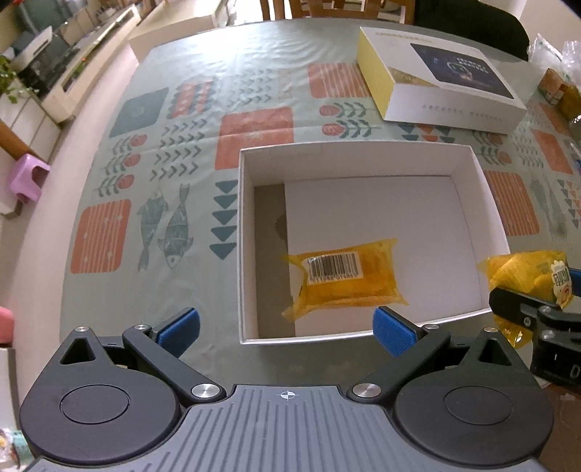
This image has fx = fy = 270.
Q: Tell me the distance from the viewpoint to the white open box seen at (x=356, y=149). (in mm)
A: 251 millimeters
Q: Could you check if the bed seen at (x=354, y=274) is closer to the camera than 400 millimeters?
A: not in this picture
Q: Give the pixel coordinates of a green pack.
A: not in the image
